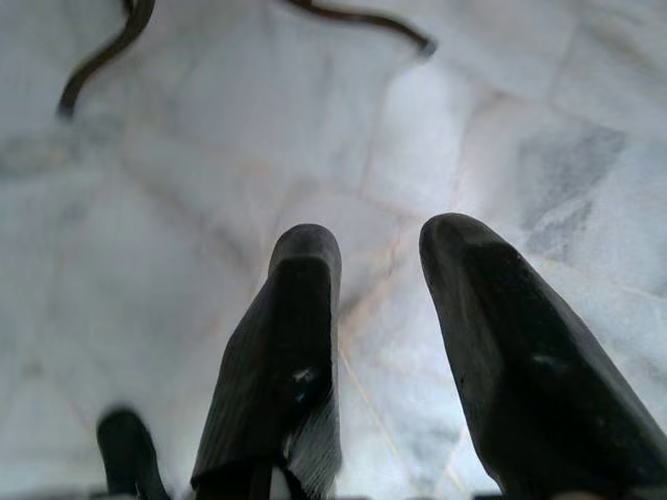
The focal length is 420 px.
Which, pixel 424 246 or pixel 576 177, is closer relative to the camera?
pixel 424 246

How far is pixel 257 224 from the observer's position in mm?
673

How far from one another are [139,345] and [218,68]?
1.685 feet

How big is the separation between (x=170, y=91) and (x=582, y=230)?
2.510 feet

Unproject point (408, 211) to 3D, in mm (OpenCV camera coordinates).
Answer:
(108, -55, 677)

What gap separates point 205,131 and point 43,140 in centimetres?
31.7

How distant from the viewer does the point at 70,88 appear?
70.2cm

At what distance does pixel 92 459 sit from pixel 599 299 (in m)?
0.817

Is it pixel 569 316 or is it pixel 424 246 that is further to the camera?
pixel 424 246

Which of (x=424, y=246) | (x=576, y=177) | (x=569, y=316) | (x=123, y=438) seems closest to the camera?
(x=569, y=316)

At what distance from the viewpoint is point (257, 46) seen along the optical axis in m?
0.775

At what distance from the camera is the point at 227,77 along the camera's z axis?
0.771 metres

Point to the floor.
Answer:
[187,186]

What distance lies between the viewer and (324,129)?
0.704 m

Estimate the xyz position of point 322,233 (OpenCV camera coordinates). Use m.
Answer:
(-0.004, -0.003, 0.094)

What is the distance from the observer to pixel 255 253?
0.663 metres

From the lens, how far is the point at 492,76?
0.745 meters

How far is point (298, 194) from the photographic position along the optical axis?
0.682m
